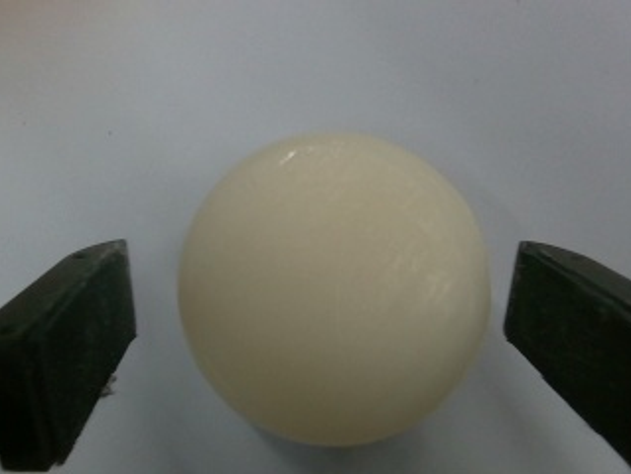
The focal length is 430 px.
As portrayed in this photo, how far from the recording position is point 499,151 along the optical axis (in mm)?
119

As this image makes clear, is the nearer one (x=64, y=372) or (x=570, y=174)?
(x=64, y=372)

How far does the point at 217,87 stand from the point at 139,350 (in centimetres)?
7.6

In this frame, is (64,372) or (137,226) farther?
(137,226)

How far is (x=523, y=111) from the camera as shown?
0.396ft

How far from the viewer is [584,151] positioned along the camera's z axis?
0.392 feet

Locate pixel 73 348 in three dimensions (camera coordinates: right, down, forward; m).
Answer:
(-0.039, 0.018, 0.066)

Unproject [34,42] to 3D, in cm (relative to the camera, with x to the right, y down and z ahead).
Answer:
(-8.4, -5.8, 12.2)

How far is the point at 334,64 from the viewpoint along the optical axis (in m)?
0.122

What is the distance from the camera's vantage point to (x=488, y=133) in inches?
4.72

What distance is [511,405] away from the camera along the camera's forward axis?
0.112 meters

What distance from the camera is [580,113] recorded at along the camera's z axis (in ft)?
0.396

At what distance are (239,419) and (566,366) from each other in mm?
76

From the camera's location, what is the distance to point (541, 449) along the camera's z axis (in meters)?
0.111

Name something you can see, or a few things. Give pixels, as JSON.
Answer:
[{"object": "cream ball", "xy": [336, 291]}]

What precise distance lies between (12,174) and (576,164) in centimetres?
15.7

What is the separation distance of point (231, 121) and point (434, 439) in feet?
0.329
